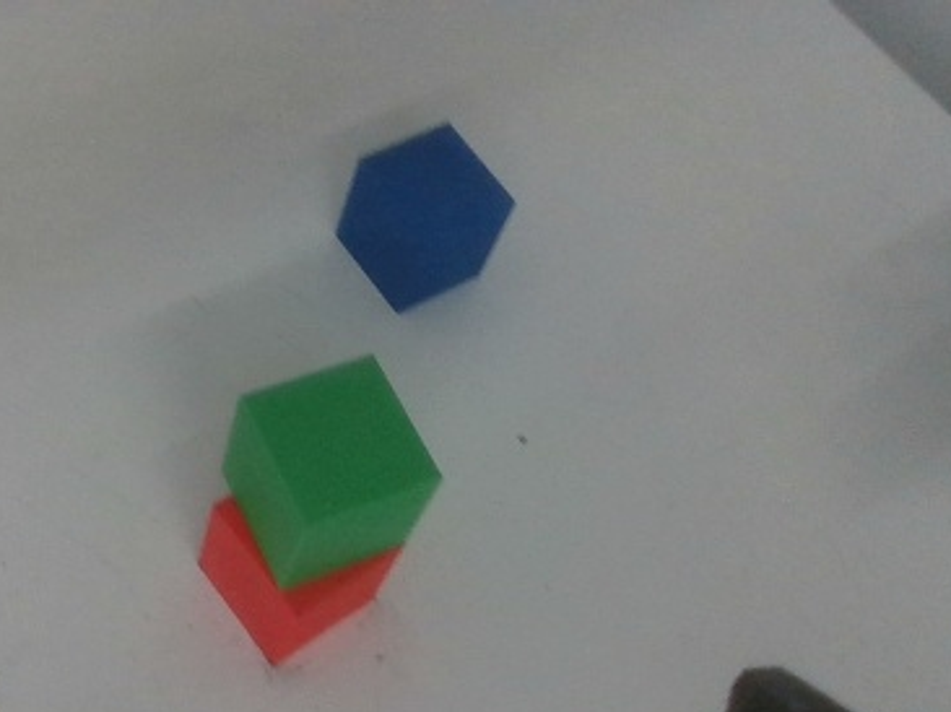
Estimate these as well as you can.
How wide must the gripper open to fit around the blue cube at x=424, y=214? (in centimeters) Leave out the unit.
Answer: 7.5
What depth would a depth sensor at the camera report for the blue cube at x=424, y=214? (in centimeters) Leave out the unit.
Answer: 51.1
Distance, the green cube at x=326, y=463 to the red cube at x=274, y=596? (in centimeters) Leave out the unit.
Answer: 6.7
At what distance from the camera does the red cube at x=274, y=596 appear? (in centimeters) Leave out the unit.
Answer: 41.5
